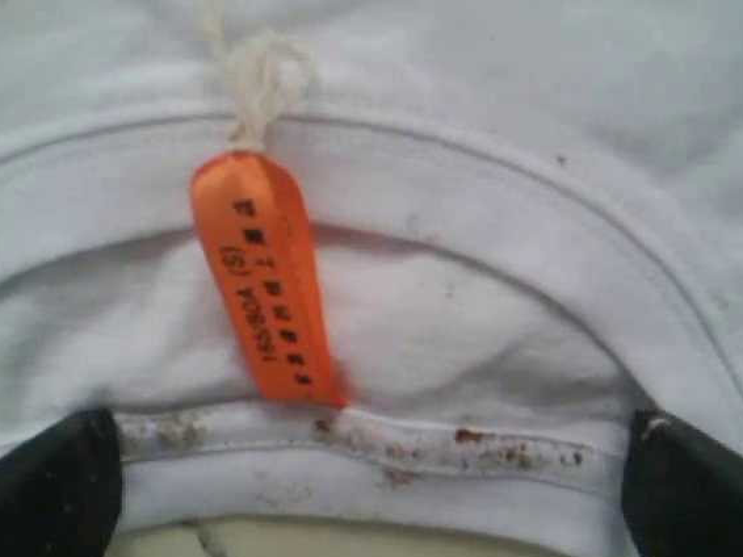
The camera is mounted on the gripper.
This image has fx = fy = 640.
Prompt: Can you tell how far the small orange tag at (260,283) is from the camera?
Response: Around 10.1 cm.

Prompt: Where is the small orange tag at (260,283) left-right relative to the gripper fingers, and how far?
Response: Left 1.9 cm.

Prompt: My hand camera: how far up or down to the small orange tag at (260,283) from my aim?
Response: Up 3.7 cm.

